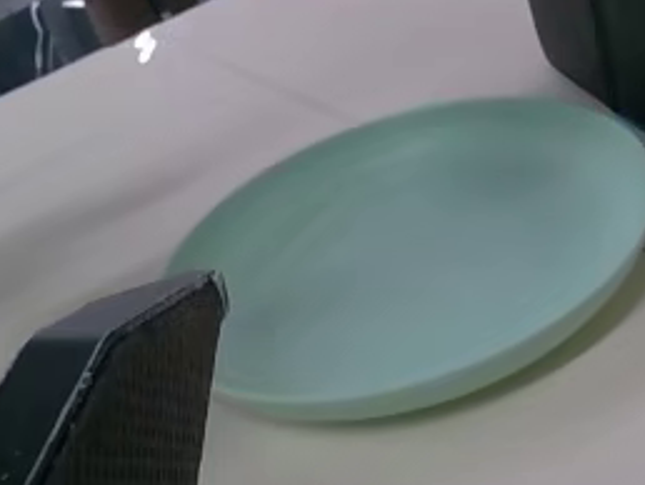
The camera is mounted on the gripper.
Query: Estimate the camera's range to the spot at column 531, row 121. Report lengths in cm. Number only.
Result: 40.7
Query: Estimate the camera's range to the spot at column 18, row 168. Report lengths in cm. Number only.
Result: 63.5
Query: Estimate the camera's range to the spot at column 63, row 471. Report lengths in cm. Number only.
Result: 6.7
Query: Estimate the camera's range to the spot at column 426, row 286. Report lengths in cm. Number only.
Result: 35.5
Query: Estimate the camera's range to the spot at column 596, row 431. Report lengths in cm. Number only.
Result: 27.1
